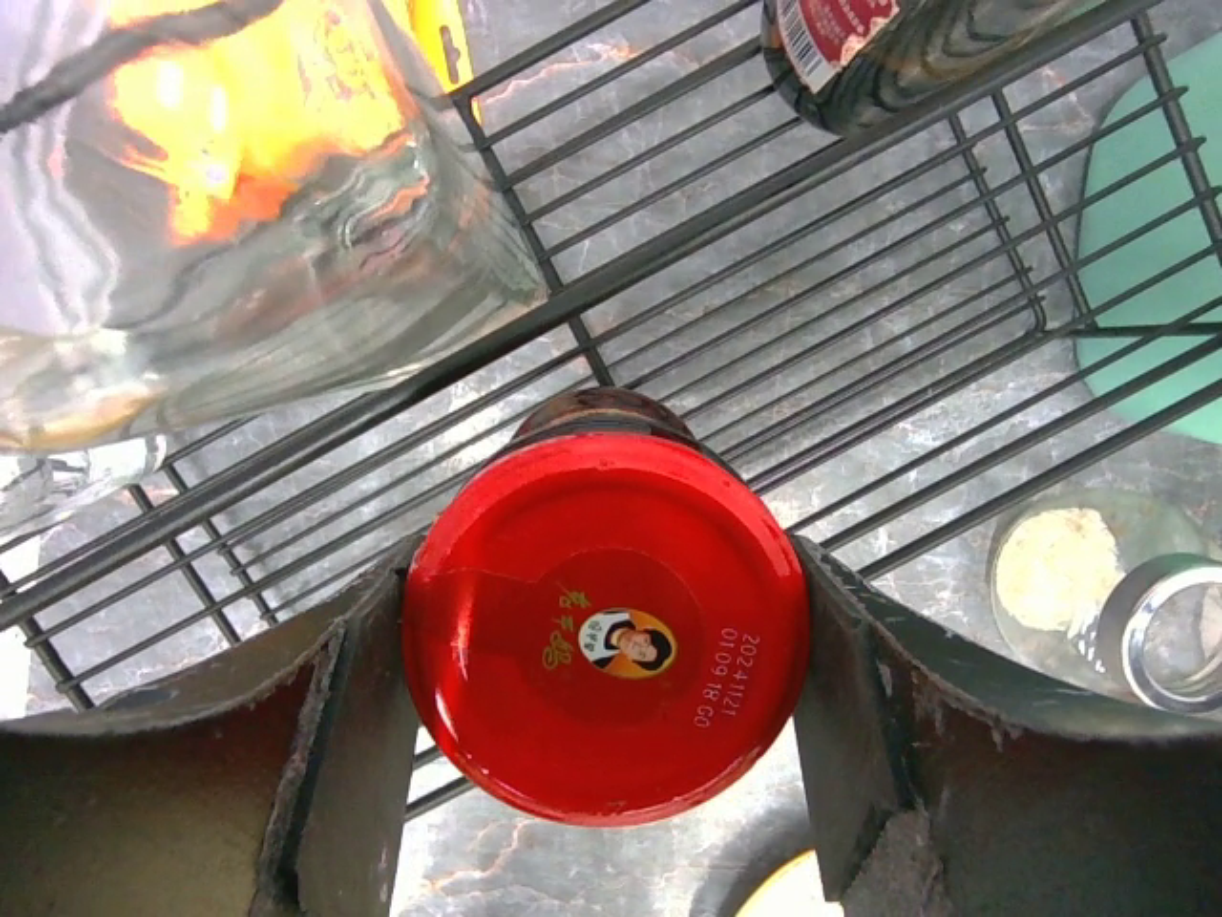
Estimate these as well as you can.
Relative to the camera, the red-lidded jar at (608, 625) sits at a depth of 11.5cm.
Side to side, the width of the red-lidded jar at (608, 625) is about 6.4cm.
